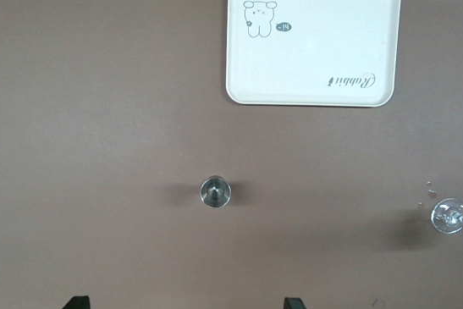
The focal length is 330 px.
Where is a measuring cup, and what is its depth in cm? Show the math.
Pixel: (214, 191)
Edge pixels: (204, 181), (226, 203)
Span in the image = √((226 − 204)² + (203 − 181)²) = 31 px
Physical span ≈ 6.0 cm
Distance = focal length × physical span ÷ span in the image = 330 × 6.0 ÷ 31 = 63.9 cm
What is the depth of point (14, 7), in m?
0.592
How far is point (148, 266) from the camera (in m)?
0.646
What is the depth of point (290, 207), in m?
0.632
